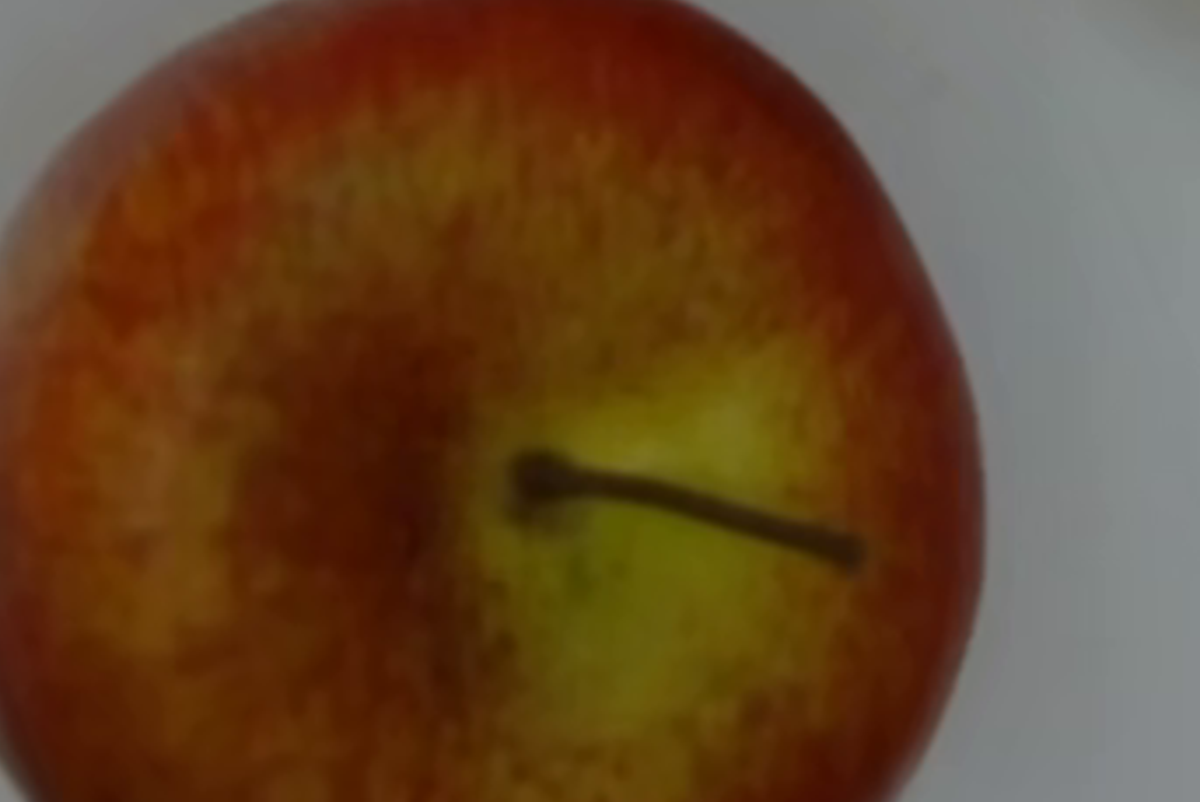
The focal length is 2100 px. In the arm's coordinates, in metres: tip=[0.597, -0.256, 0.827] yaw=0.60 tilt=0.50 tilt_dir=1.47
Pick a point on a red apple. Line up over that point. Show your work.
Red apple: at (449, 464)
Spot straight below the gripper: (379, 563)
Gap right in the image ≈ 0.006 m
Gap up in the image ≈ 0.005 m
Image right, in the arm's axes = (cos(yaw), sin(yaw)) = (cos(0.60), sin(0.60)) = (0.825, 0.565)
Image up, in the arm's axes = (-sin(yaw), cos(yaw)) = (-0.565, 0.825)
Move = gap right · image right + gap up · image up = 0.006 · (0.825, 0.565) + 0.005 · (-0.565, 0.825) = (0.002, 0.008) m
Target = tip + move = (0.597, -0.256) + (0.002, 0.008) = (0.599, -0.248) m
Distance to move = √(0.002² + 0.008²) = 0.008 m
Lined up already (within 0.02 m)? 0.008 < 0.02, so yes
